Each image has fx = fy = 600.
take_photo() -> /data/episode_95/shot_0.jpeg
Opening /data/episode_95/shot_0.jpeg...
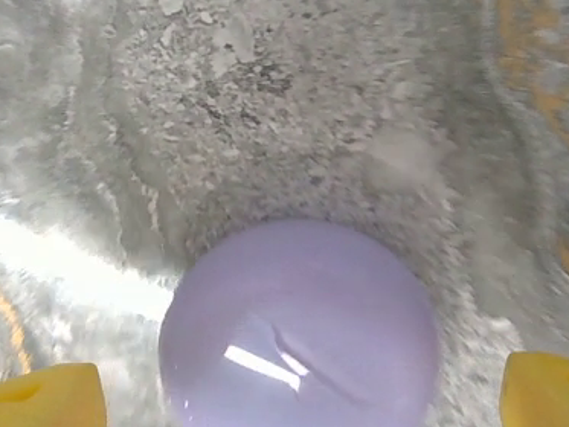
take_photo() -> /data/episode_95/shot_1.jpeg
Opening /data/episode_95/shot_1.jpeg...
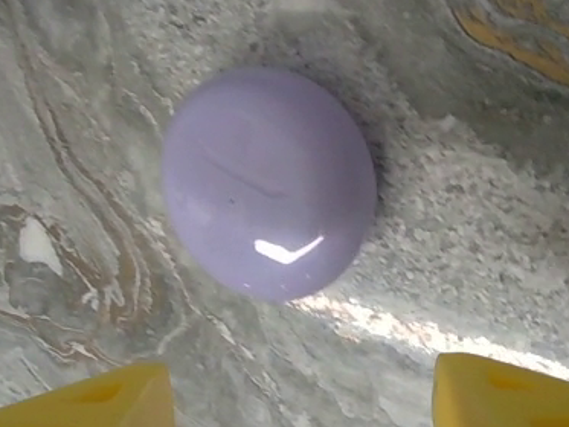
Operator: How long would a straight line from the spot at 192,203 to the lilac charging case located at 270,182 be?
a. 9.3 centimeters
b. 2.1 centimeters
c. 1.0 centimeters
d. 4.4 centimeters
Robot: b
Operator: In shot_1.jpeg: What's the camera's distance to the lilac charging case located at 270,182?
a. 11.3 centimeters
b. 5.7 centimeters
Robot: a
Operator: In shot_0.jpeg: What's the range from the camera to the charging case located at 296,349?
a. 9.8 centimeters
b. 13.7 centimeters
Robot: a
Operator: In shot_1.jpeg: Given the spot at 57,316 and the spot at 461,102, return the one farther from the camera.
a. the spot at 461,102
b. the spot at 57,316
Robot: b
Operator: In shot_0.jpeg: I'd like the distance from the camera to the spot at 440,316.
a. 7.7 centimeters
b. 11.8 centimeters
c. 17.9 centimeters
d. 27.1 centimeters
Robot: b
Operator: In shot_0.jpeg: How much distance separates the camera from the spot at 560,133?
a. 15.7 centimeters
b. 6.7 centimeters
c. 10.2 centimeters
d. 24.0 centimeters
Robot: c
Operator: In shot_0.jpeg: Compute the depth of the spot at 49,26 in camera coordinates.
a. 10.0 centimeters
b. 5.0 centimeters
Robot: a
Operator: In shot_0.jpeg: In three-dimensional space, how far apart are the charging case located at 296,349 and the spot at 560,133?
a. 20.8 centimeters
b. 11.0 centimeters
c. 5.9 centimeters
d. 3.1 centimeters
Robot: c
